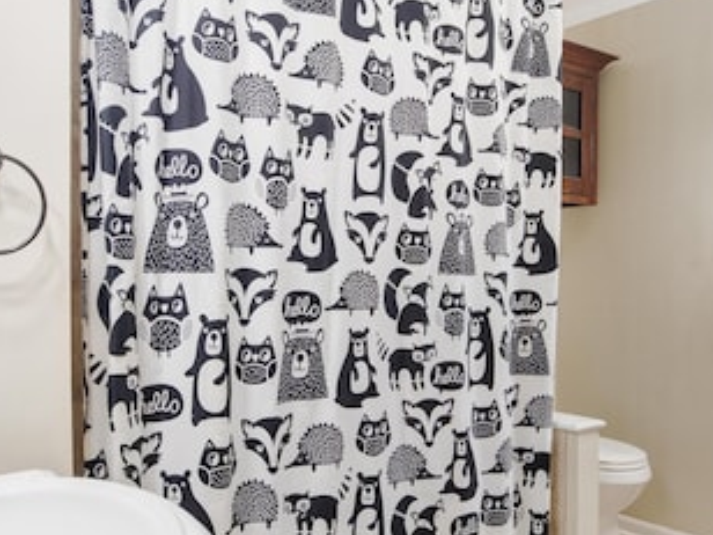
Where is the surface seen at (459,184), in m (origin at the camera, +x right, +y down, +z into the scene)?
(0.31, -0.25, 2.06)

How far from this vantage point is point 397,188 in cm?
194

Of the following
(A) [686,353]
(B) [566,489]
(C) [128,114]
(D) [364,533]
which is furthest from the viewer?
(A) [686,353]

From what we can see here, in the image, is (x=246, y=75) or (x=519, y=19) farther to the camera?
(x=519, y=19)

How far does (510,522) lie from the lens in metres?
2.18

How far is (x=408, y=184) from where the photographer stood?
1958mm

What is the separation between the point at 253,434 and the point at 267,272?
388 millimetres

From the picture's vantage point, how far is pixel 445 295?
2.04m

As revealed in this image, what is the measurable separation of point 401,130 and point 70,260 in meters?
0.95

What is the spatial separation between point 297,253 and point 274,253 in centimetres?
7

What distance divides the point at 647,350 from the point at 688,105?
42.9 inches

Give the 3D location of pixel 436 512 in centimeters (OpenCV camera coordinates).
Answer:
(23, 70, 203)

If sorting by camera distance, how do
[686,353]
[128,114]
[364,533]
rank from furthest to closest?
[686,353], [364,533], [128,114]

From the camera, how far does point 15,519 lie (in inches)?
41.7

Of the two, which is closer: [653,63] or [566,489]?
[566,489]

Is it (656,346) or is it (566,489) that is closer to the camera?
(566,489)

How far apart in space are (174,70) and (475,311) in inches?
43.1

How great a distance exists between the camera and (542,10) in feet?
7.49

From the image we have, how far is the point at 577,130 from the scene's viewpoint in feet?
10.6

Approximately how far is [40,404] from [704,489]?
2696 mm

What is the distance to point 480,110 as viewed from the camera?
2.12 m

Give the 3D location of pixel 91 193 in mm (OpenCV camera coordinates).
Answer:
(-554, -157, 1496)

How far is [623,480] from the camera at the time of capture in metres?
2.63
